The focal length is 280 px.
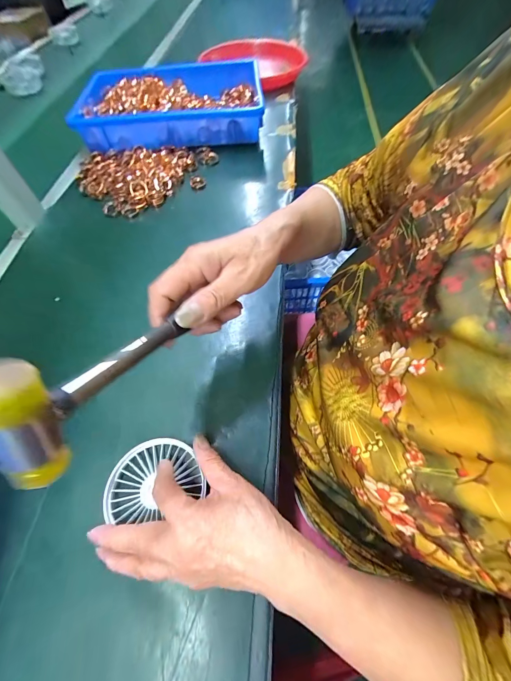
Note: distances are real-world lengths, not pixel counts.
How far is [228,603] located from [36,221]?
1.844ft

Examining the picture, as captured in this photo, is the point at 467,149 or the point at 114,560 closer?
the point at 467,149

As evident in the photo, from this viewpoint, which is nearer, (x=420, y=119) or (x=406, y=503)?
(x=406, y=503)

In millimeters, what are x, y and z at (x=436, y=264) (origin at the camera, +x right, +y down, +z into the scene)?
(118, -49, 182)

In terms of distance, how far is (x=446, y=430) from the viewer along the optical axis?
15.8 centimetres

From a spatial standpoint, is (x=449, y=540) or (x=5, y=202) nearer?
(x=449, y=540)

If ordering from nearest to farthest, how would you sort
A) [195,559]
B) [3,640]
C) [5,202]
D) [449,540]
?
1. [449,540]
2. [195,559]
3. [3,640]
4. [5,202]

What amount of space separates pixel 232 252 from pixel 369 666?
303 millimetres

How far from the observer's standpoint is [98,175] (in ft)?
1.605

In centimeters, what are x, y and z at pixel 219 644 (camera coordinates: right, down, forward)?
(-2.8, 23.3, 21.4)

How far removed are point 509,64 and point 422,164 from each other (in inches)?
2.38

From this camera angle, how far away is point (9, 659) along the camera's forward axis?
21.3 centimetres

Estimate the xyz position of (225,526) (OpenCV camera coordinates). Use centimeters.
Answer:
(-2.2, 13.4, 20.0)

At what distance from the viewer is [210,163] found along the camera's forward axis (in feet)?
1.763

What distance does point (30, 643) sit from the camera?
0.217 metres

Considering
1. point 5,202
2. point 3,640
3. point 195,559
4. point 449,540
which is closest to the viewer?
point 449,540

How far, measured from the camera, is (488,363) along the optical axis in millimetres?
145

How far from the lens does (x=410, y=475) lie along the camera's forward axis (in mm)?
172

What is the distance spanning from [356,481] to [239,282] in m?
0.174

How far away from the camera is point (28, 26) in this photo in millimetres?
907

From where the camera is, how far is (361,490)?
207 mm

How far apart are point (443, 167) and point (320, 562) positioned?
287 mm

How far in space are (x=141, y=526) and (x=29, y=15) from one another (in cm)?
143.7
